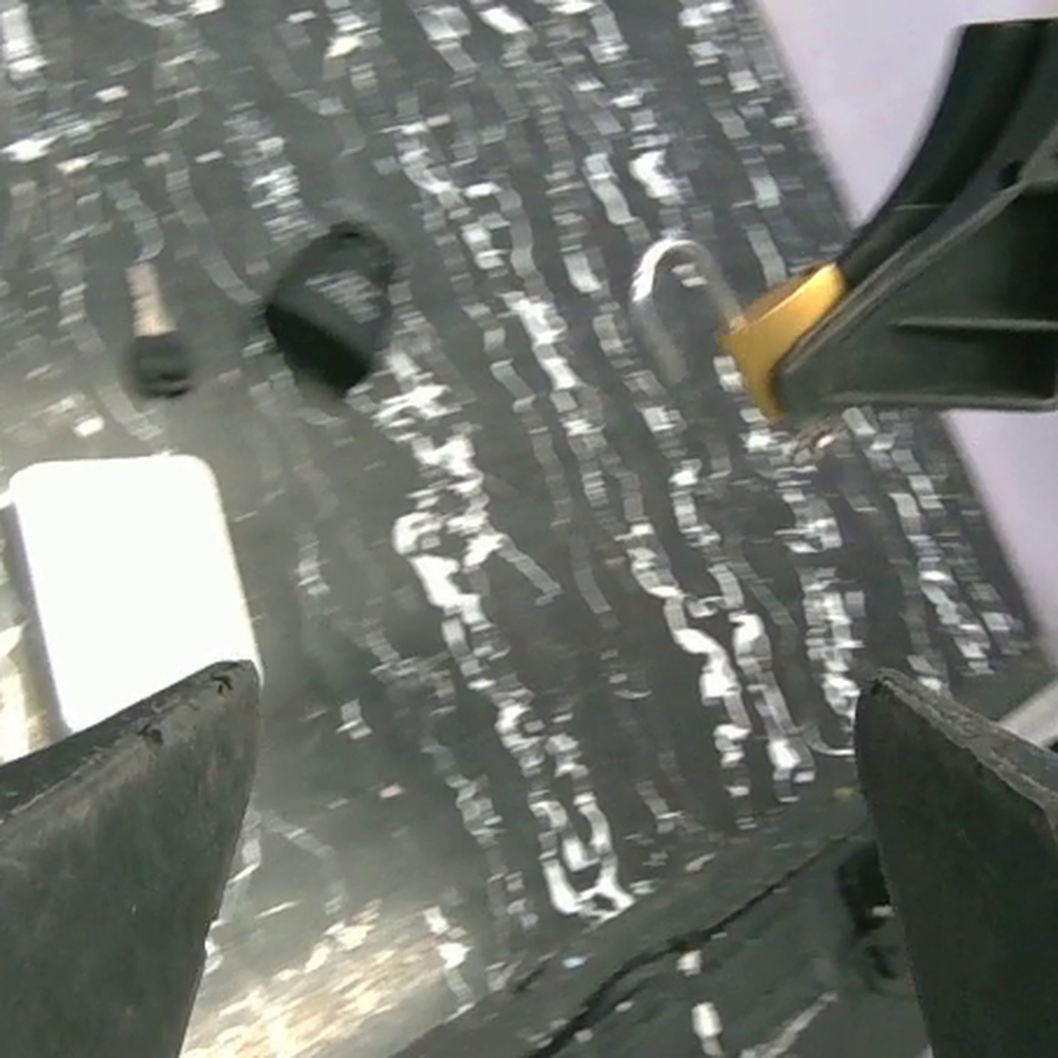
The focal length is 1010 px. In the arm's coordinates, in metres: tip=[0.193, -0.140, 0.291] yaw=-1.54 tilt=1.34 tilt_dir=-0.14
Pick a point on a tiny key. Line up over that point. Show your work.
Tiny key: at (159, 346)
Where the gripper would land: (97, 868)
Gap right in the image ≈ -0.014 m, ignoring height (the point only appears right of the landing spot because of the viewpoint)
Gap up in the image ≈ 0.217 m
Image right, in the arm's axes = (cos(yaw), sin(yaw)) = (cos(-1.54), sin(-1.54)) = (0.031, -1.000)
Image up, in the arm's axes = (-sin(yaw), cos(yaw)) = (1.000, 0.031)
Move = gap right · image right + gap up · image up = -0.014 · (0.031, -1.000) + 0.217 · (1.000, 0.031) = (0.217, 0.021) m
Target = tip + move = (0.193, -0.140) + (0.217, 0.021) = (0.410, -0.119) m
Distance to move = √(0.217² + 0.021²) = 0.218 m
Already lined up (within 0.02 m)? 0.218 ≥ 0.02, so no
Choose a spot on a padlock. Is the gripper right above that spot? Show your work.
Padlock: at (779, 339)
Where the gripper would land: (97, 868)
Gap right in the image ≈ 0.098 m
Gap up in the image ≈ 0.124 m
Image right, in the arm's axes = (cos(yaw), sin(yaw)) = (cos(-1.54), sin(-1.54)) = (0.031, -1.000)
Image up, in the arm's axes = (-sin(yaw), cos(yaw)) = (1.000, 0.031)
Move = gap right · image right + gap up · image up = 0.098 · (0.031, -1.000) + 0.124 · (1.000, 0.031) = (0.127, -0.094) m
Target = tip + move = (0.193, -0.140) + (0.127, -0.094) = (0.320, -0.234) m
Distance to move = √(0.127² + (-0.094)²) = 0.158 m
Lined up (within 0.02 m)? 0.158 ≥ 0.02, so no
